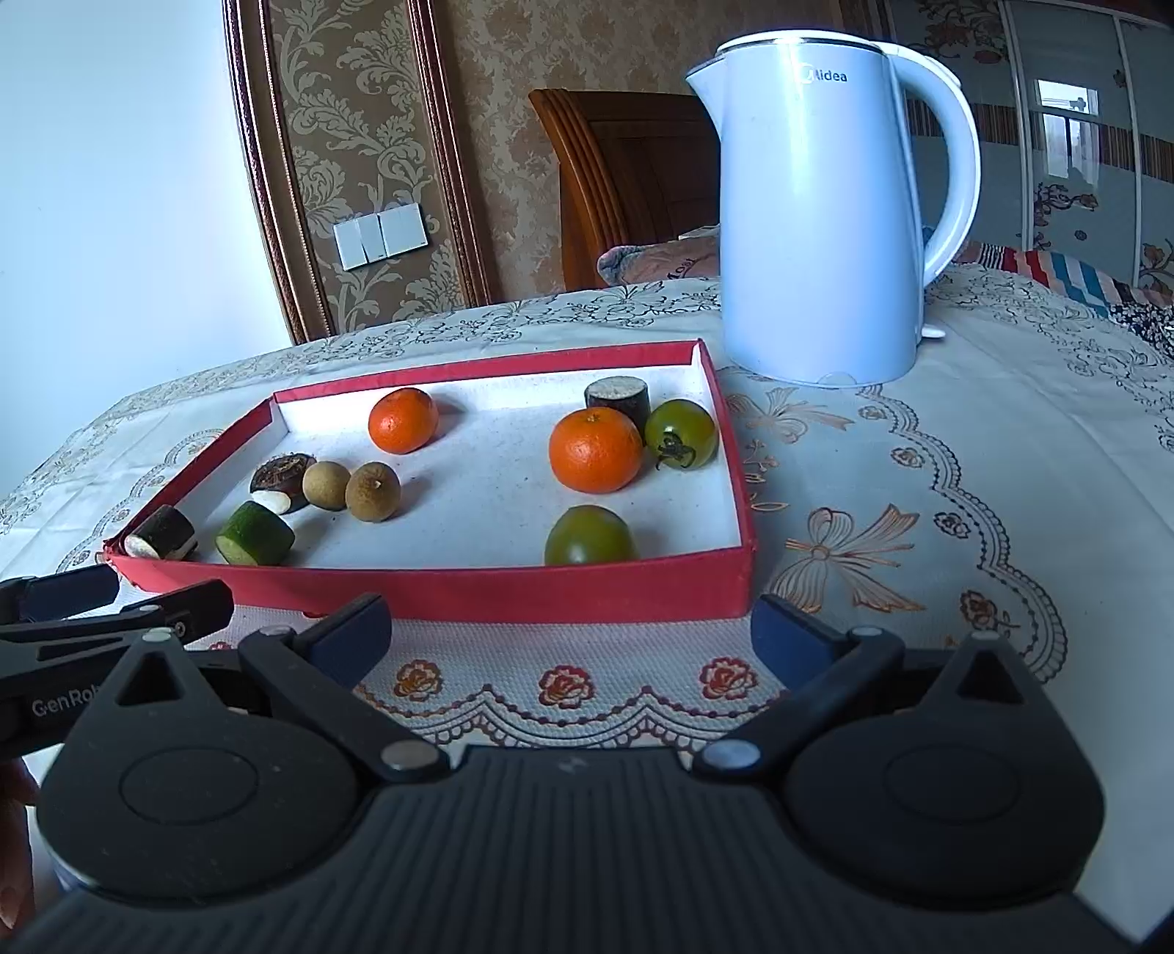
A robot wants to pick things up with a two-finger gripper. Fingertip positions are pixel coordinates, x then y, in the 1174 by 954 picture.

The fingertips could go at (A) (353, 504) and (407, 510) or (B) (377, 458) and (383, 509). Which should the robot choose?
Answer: A

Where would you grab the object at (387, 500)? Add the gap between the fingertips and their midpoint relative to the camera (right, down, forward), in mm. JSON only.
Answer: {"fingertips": [[337, 546], [423, 473]], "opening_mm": 66, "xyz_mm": [-96, 22, 268]}

